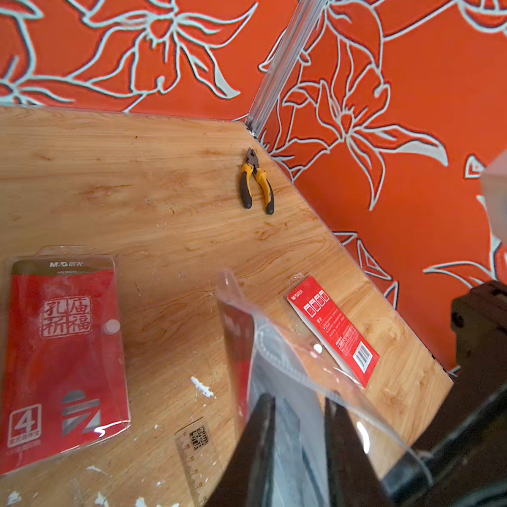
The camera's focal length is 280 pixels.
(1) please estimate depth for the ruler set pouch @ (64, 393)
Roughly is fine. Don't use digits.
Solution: Two hundred twenty-five millimetres
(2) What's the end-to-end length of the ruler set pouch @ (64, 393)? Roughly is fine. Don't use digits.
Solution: One hundred sixty-four millimetres
